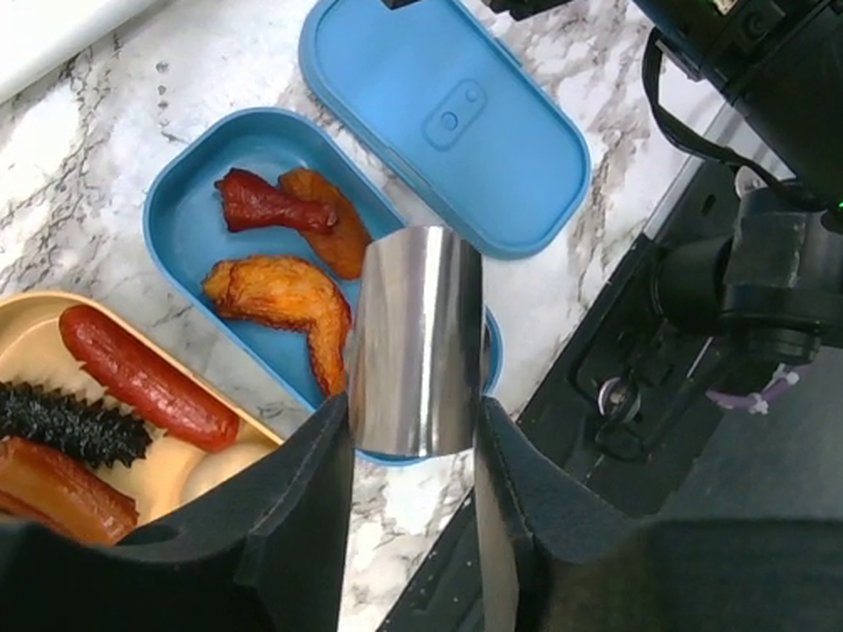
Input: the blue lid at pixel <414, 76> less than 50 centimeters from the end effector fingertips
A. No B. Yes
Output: B
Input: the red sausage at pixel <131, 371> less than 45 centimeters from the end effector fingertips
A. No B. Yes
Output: B
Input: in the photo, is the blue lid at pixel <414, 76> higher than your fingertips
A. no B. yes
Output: B
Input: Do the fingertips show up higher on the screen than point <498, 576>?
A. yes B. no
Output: A
